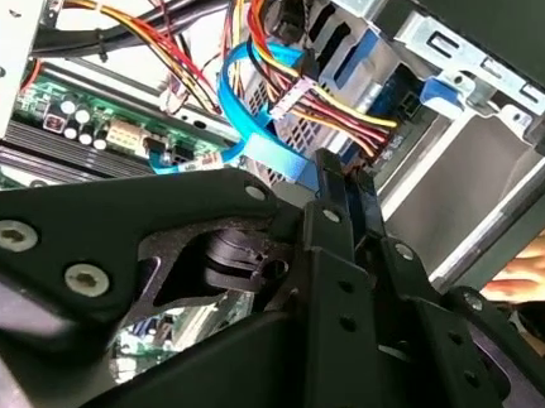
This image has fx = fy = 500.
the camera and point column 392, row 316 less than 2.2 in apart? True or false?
False
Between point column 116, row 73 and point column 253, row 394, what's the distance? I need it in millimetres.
287 mm
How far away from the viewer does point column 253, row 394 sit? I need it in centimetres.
7.2 cm
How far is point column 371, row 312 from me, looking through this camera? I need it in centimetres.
8.8 cm
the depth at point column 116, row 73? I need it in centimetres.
32.1 cm
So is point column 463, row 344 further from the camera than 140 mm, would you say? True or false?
False
